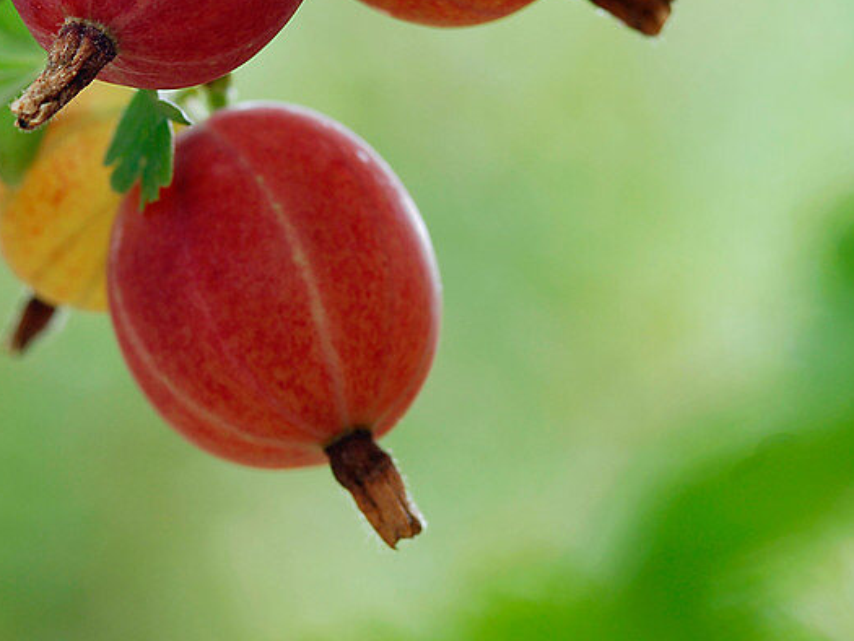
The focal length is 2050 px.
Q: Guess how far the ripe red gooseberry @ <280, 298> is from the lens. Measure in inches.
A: 4.8 inches
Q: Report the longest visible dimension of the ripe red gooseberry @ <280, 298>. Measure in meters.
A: 0.028 meters
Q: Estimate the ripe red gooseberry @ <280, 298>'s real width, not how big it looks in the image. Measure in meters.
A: 0.019 meters
